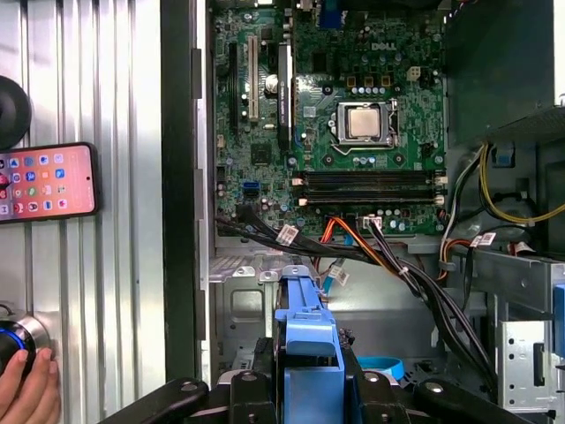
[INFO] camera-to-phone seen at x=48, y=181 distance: 0.37 m
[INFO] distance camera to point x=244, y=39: 0.37 m
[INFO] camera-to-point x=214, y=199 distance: 0.37 m
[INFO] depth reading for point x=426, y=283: 0.31 m
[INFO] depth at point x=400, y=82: 0.37 m
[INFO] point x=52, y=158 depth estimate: 0.37 m
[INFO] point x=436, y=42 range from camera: 0.37 m
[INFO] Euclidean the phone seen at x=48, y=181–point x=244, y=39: 0.26 m
